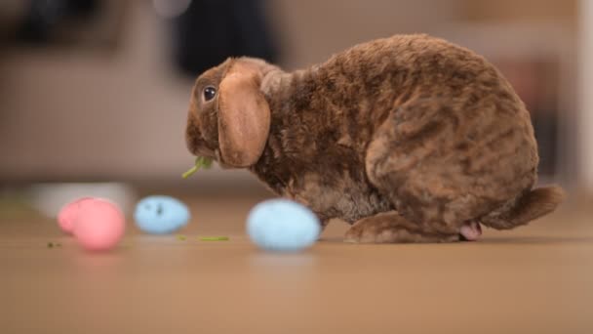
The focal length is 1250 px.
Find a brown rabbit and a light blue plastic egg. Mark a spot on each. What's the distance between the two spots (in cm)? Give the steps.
Brown rabbit: at (379, 138), depth: about 100.4 cm
Light blue plastic egg: at (282, 226), depth: about 97.6 cm
Offset in the image plane: about 10.5 cm
Depth offset = 100.4 - 97.6 = 2.8 cm
Distance = sqrt(offset in the image plane^2 + depth offset^2) = sqrt(10.5^2 + 2.8^2) = 10.9 cm
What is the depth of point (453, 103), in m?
0.993
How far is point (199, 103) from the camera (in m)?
1.107
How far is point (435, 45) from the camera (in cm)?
104.4
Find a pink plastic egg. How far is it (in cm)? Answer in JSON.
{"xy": [98, 225], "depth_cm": 100.9}
